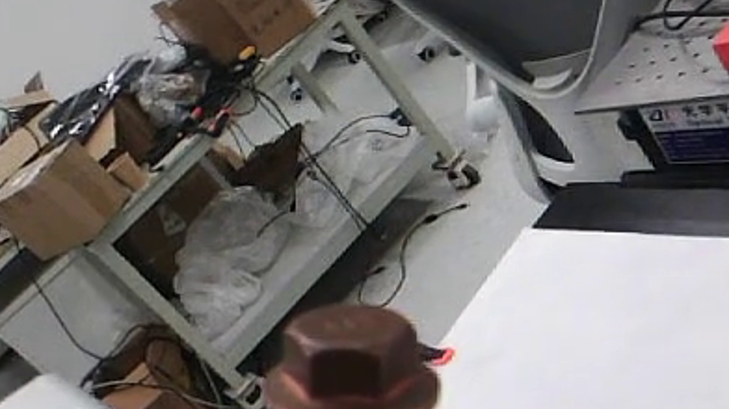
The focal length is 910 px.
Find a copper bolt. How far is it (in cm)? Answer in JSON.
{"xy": [350, 383], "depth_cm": 9.7}
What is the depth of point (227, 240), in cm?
273.6
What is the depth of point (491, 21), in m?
1.40
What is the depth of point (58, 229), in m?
2.29
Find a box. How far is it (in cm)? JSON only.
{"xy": [62, 199], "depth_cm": 222.4}
